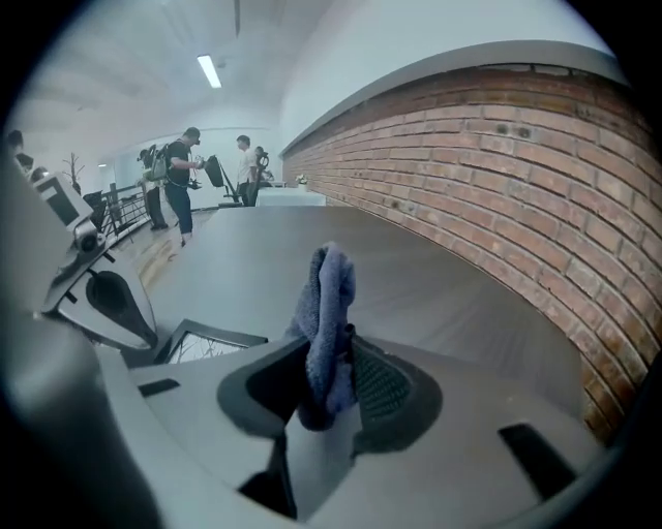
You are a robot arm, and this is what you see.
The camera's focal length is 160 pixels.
Q1. Depth to the spot at pixel [460, 350], please. Give it in millimeters. Tell me briefly.
A1. Around 159 mm.

Q2. Compute the depth of the spot at pixel [423, 146] in camera coordinates. Give it in millimeters. Tell me briefly.
A2. The depth is 495 mm.

Q3. Q: distance between the spot at pixel [277, 122] and the spot at pixel [337, 139] (millimeters)? Tell me briefly.
A3. Close to 3331 mm.

